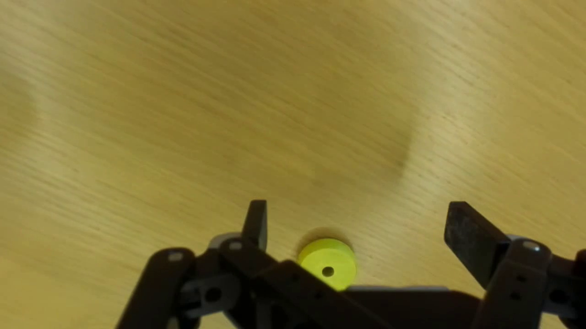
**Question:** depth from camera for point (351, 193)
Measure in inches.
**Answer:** 8 inches

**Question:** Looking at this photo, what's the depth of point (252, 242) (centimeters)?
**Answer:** 12 centimeters

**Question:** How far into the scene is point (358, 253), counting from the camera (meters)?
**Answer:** 0.21 meters

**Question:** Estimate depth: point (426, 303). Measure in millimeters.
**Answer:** 91 millimeters

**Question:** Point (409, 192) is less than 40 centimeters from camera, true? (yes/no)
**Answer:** Yes

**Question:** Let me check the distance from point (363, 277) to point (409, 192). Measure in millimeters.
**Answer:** 65 millimeters

